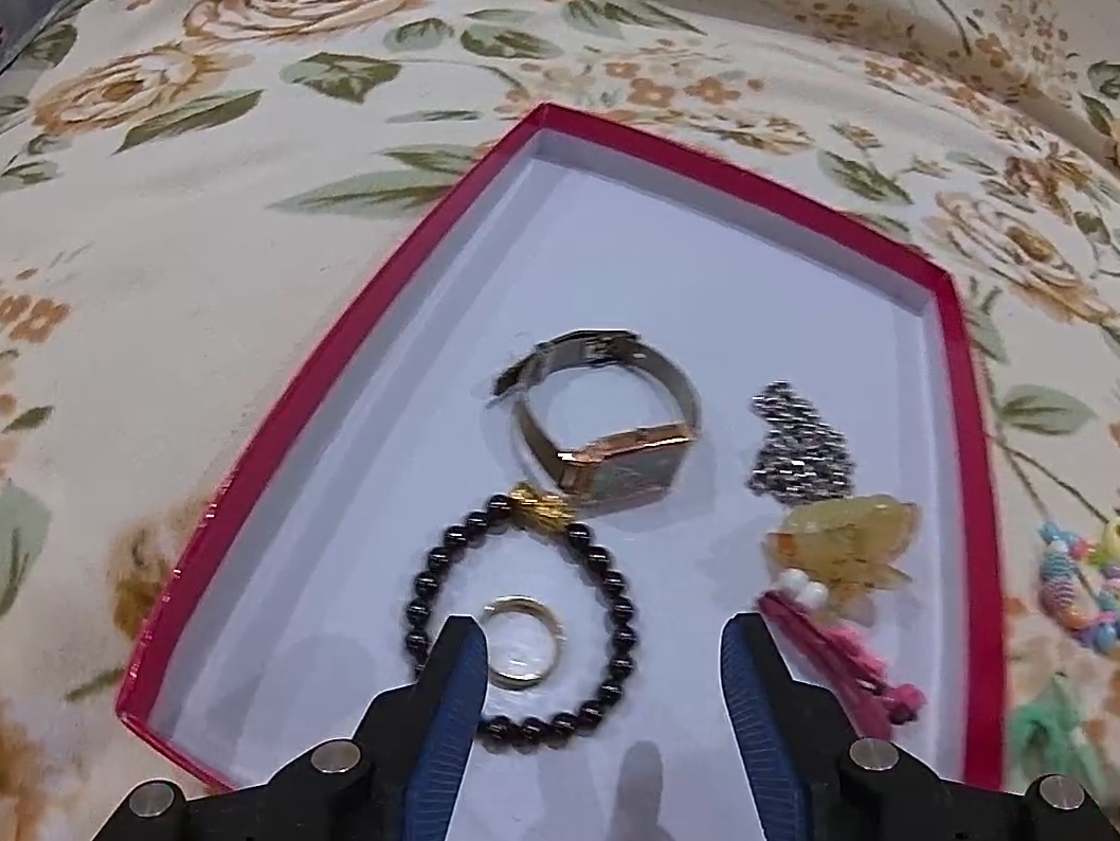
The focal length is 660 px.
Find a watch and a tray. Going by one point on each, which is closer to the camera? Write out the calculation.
Watch: pixel (619, 469), depth ~ 18.5 cm
Tray: pixel (631, 837), depth ~ 14.3 cm
Comparison: 14.3 < 18.5
Closer to the camera: tray
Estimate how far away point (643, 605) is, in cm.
17.8
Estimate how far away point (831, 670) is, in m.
0.171
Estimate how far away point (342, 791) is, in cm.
6.9
